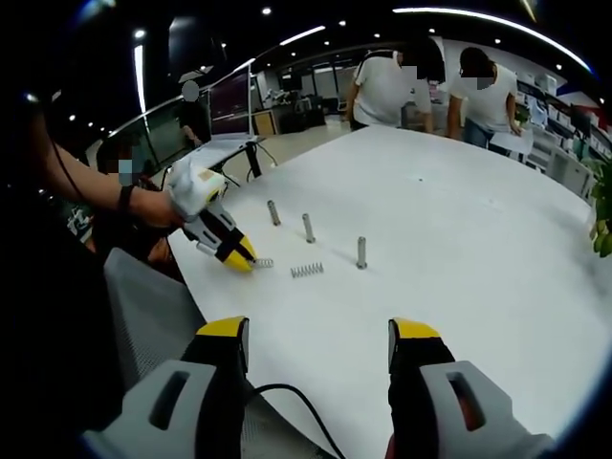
what's the gap in depth from the spot at 457,313 to the spot at 358,190
[inches] No need to be exact. 11 inches
If you measured from the camera, would the spot at 468,246 or the spot at 219,147 be closer? the spot at 468,246
which is deeper the spot at 476,274 or the spot at 164,285 the spot at 164,285
Tell me the distance from the viewpoint to the spot at 267,340. [inches] No need to be exact. 9 inches
